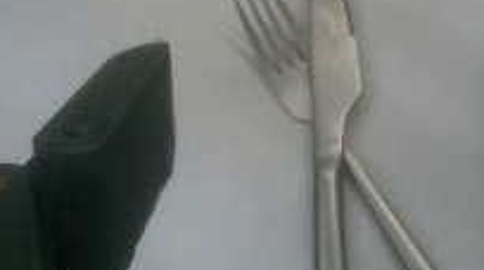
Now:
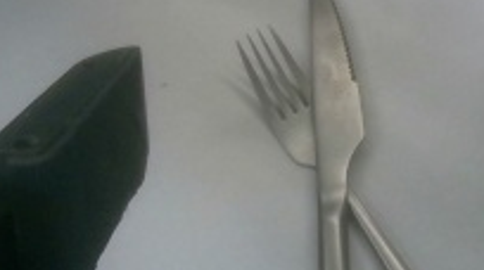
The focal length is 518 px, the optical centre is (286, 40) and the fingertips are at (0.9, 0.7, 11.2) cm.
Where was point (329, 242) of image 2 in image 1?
[324, 197]
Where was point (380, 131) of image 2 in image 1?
[377, 87]
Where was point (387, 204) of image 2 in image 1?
[383, 159]
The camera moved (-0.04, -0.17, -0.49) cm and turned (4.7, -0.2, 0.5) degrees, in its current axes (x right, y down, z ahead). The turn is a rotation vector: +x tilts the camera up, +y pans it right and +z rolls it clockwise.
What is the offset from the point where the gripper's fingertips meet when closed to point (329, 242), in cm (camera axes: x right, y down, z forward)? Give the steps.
In image 1: (324, 197)
Lens distortion: small
With the camera's turn undone = (324, 197) rotated by (-4.7, 0.2, -0.5) degrees = (329, 244)
Disparity in y = 244 - 242 = 2 px, too small to triangulate
Depth ≈ 18.8 cm
Right of the camera = (x - centre x) * depth / focal length = (329 - 286) * 18.8 / 518 = 1.6 cm
Down from the camera = (y - centre y) * depth / focal length = (242 - 40) * 18.8 / 518 = 7.3 cm
From the fingertips = (right, down, depth) - fingertips = (1.6, 7.3, 18.8) - (0.9, 0.7, 11.2) = (0.7, 6.6, 7.6) cm
Between the fingers? no
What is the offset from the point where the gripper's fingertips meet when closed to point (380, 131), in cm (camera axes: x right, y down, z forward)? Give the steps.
In image 1: (377, 87)
Lens distortion: small
With the camera's turn undone = (377, 87) rotated by (-4.7, 0.2, -0.5) degrees = (380, 129)
Disparity in y = 129 - 131 = -2 px, too small to triangulate
Depth ≈ 21.7 cm
Right of the camera = (x - centre x) * depth / focal length = (380 - 286) * 21.7 / 518 = 3.9 cm
Down from the camera = (y - centre y) * depth / focal length = (131 - 40) * 21.7 / 518 = 3.8 cm
From the fingertips = (right, down, depth) - fingertips = (3.9, 3.8, 21.7) - (0.9, 0.7, 11.2) = (3.0, 3.1, 10.5) cm
Between the fingers? no
